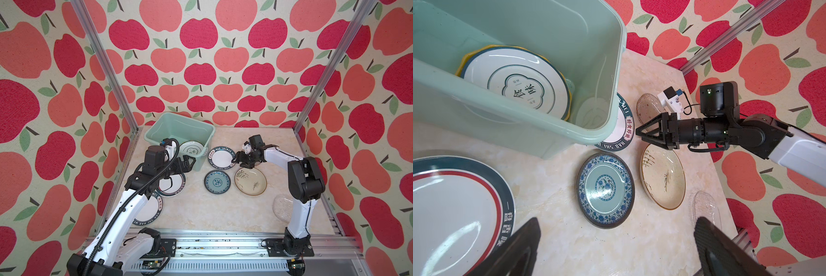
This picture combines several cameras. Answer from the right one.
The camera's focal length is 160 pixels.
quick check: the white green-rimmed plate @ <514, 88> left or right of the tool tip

left

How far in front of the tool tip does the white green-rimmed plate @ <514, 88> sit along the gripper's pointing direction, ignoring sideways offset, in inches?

10.3 inches

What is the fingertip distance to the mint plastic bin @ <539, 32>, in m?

0.372 metres

